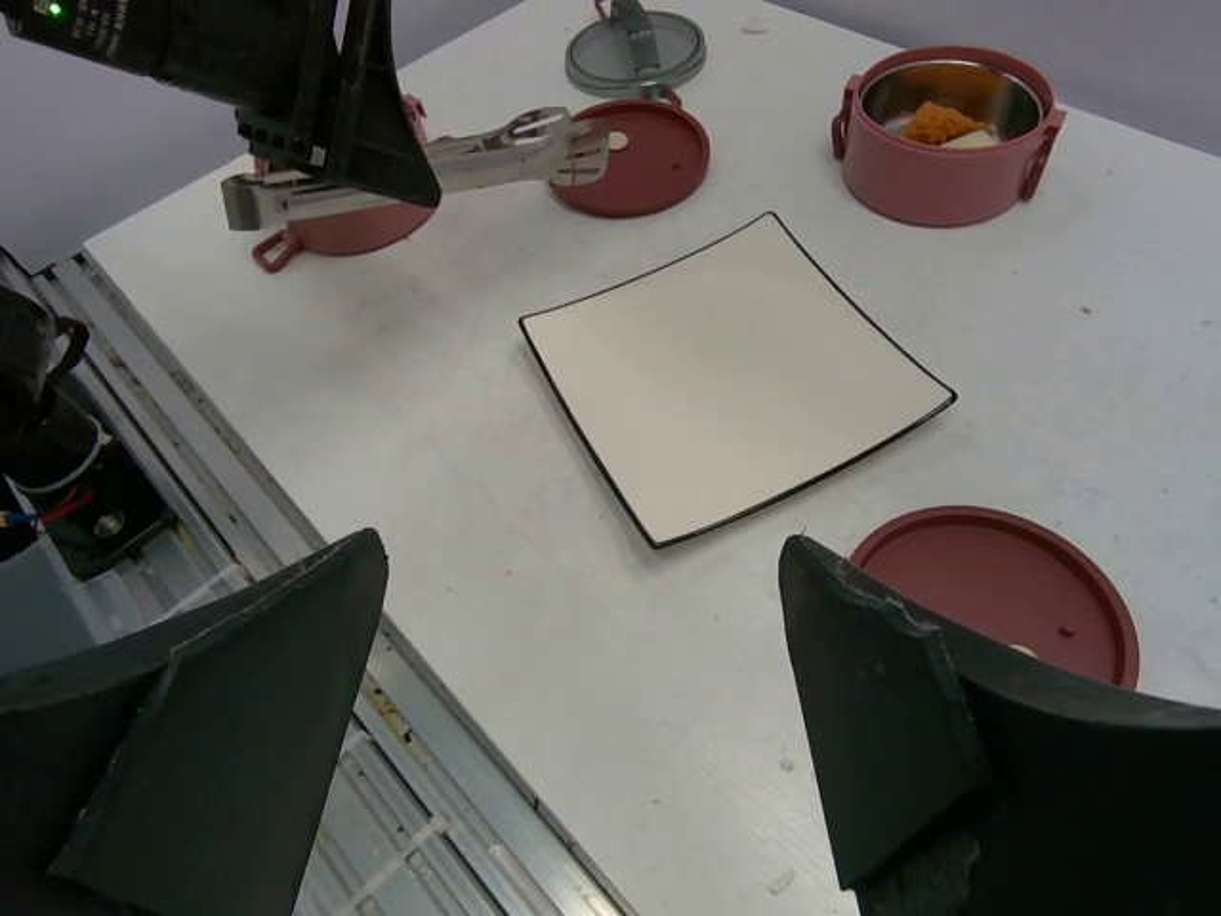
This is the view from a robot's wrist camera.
Looking at the dusty-red lunch box bowl seen at (926, 186), how wide is it? In cm, please.
=> approximately 16.4 cm
Estimate the distance that separates the dusty-red lunch box bowl seen at (926, 186) and the square plate seen at (722, 380). In cm, please.
=> approximately 22.5 cm
what depth is the red disc lid seen at (998, 573) at
In cm, please.
=> approximately 41.1 cm
